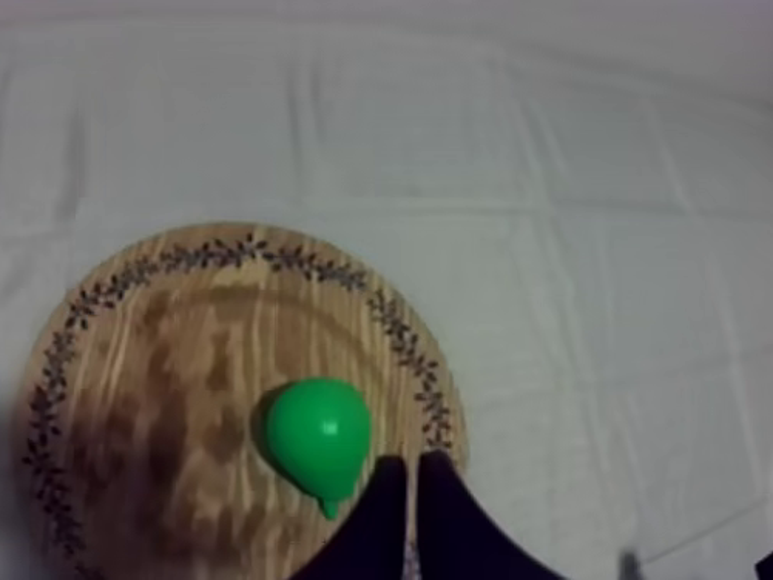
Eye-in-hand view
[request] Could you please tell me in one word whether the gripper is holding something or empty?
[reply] Empty
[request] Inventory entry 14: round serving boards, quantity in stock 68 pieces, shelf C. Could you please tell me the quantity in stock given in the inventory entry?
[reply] 68 pieces
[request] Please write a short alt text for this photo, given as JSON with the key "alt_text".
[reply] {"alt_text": "A shiny green object with a small pointed tip on a round wooden board, with dark gripper fingers at the bottom edge and a pale cloth behind."}
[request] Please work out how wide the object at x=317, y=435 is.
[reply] 8.3 centimeters.
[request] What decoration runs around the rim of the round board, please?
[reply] A dark leafy vine pattern
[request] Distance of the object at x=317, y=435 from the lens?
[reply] 39.4 centimeters.
